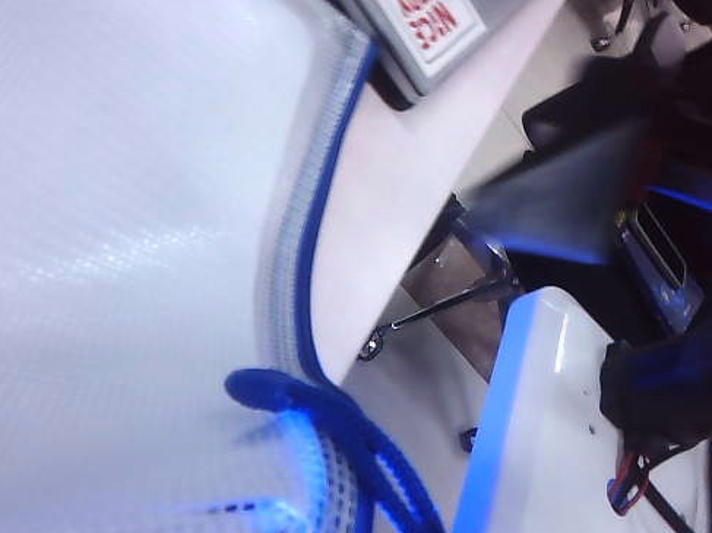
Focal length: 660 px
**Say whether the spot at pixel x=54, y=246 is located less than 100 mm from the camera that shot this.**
no

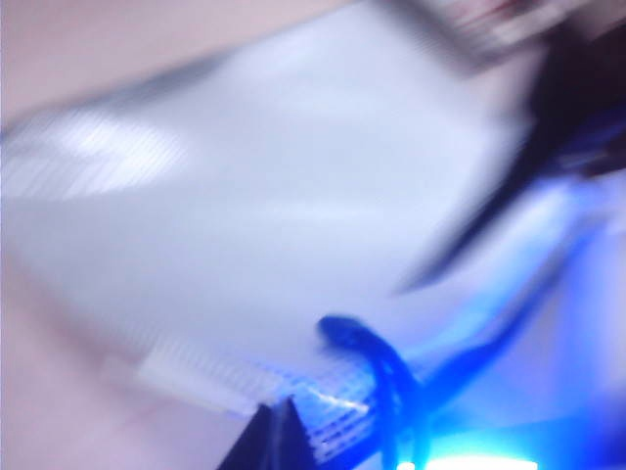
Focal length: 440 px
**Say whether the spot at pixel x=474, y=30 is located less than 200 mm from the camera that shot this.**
no

